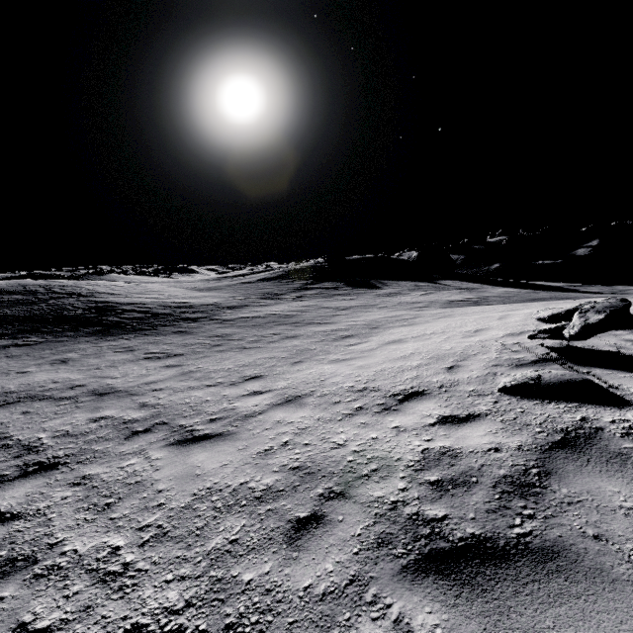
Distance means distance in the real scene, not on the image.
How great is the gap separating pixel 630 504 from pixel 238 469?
12.4ft

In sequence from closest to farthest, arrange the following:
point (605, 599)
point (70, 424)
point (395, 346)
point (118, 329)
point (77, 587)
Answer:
1. point (605, 599)
2. point (77, 587)
3. point (70, 424)
4. point (395, 346)
5. point (118, 329)

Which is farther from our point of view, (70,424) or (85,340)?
(85,340)

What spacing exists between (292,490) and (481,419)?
2478 millimetres

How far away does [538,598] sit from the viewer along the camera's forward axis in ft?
6.63

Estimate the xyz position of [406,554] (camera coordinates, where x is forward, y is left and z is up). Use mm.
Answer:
(2479, -709, -1863)

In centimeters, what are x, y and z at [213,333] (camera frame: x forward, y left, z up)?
(1320, 431, -72)

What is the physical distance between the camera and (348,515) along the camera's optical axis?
2945mm

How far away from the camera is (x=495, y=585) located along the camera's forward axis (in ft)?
7.05

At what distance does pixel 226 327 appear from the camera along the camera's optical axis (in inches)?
556

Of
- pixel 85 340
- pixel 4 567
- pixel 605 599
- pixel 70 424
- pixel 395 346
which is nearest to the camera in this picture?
pixel 605 599

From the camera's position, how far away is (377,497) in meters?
3.09

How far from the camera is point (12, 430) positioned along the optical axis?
623 cm

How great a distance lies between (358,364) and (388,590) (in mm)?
5257

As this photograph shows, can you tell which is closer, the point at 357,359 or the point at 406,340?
the point at 357,359

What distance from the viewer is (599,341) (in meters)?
5.67

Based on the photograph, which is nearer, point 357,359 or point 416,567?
point 416,567

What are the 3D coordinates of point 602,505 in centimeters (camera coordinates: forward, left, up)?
(252, -228, -151)

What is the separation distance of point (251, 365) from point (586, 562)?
7.66 meters

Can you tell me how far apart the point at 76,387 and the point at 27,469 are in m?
3.93

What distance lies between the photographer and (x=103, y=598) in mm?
2613

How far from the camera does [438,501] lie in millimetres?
2883

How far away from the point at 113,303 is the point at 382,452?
20766 mm
